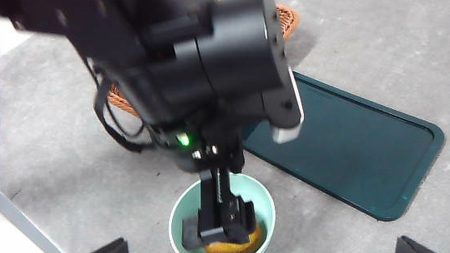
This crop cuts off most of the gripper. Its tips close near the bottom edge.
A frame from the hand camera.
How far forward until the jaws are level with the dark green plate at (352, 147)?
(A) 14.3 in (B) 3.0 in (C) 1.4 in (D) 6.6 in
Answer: A
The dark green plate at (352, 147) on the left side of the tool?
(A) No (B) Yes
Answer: A
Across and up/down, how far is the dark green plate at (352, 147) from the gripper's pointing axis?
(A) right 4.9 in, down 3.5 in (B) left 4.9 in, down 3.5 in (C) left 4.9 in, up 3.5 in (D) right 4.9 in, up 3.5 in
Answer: A
